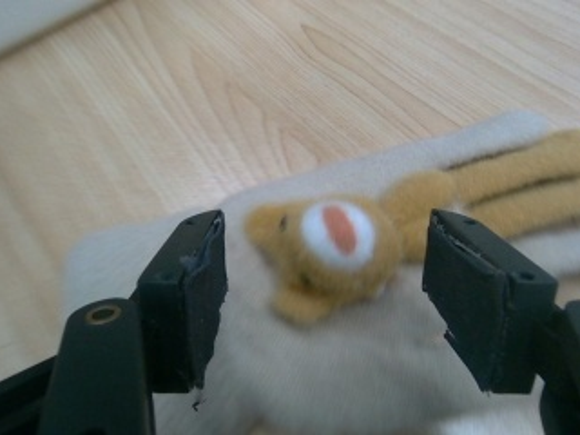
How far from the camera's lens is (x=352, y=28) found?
7.84 inches

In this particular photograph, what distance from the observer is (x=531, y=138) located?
0.154 meters

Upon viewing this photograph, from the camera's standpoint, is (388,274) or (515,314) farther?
(388,274)

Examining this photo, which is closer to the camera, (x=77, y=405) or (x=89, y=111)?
(x=77, y=405)

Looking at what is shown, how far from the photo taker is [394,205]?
124 mm

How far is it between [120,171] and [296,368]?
107 millimetres

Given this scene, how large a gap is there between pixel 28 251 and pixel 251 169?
3.59 inches

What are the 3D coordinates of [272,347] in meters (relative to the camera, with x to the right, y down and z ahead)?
(-0.005, 0.035, 0.107)

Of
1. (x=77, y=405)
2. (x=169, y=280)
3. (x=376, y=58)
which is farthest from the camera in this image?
(x=376, y=58)

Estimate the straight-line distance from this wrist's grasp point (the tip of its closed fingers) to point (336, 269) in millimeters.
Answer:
12

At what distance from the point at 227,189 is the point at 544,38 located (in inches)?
6.76

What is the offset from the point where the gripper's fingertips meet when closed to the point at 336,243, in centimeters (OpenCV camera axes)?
(0.5, 0.0, 0.8)

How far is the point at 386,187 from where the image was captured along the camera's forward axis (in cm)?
14.3

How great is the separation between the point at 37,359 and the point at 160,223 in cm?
6.0

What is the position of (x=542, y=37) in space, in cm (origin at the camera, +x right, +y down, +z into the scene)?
(12.4, -8.9, 19.2)

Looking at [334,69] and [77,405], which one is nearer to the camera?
[77,405]

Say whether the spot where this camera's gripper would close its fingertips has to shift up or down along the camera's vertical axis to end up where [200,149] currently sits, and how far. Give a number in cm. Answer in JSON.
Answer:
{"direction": "up", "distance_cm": 3.7}

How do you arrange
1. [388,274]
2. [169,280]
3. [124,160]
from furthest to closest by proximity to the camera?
[124,160], [388,274], [169,280]

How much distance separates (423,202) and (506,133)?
6.3 centimetres

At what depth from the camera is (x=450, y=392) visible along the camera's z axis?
11.1 centimetres

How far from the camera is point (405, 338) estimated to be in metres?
0.105

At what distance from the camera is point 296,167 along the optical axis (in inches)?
6.27

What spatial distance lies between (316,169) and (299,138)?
0.057 feet

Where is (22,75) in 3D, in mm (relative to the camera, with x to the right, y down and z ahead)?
(-135, -72, 197)

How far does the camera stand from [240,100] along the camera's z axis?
0.584ft

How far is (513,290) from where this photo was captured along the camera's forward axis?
6.8 cm

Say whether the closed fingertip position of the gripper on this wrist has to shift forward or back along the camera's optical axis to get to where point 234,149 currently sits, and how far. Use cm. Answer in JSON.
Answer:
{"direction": "forward", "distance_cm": 5.3}
